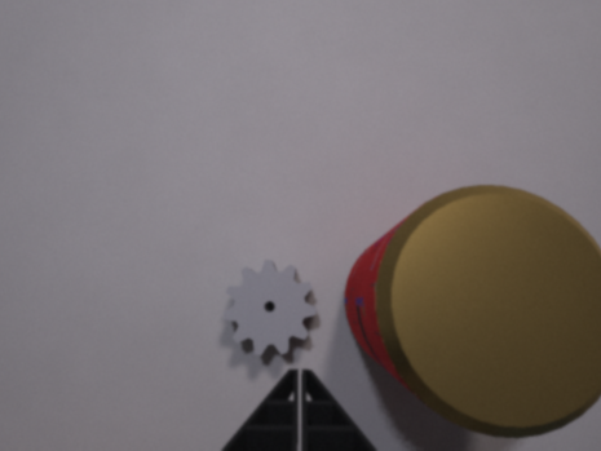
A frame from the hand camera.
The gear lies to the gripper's left.
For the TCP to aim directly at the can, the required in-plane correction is 5.6 cm right and 2.8 cm up.
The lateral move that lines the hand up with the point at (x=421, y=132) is 7.3 cm right.
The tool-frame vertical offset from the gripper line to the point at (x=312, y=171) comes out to 3.5 cm up.
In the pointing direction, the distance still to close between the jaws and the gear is 7.1 cm.
